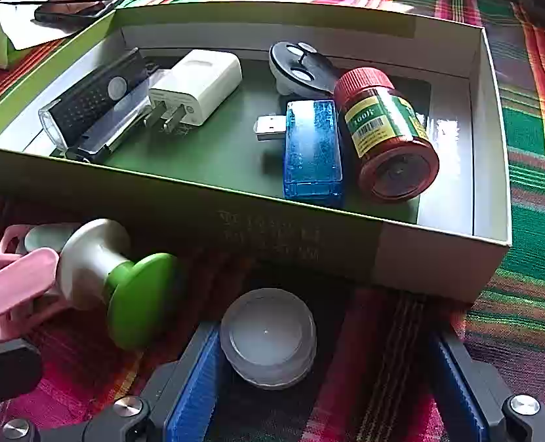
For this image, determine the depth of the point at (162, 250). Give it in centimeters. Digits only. 15
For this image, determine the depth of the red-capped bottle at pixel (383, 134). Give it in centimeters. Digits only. 13
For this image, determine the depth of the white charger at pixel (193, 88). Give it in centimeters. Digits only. 18
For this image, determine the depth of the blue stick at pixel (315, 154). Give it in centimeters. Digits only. 15
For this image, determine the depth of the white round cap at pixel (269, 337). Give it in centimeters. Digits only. 11
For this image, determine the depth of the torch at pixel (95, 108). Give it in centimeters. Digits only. 20
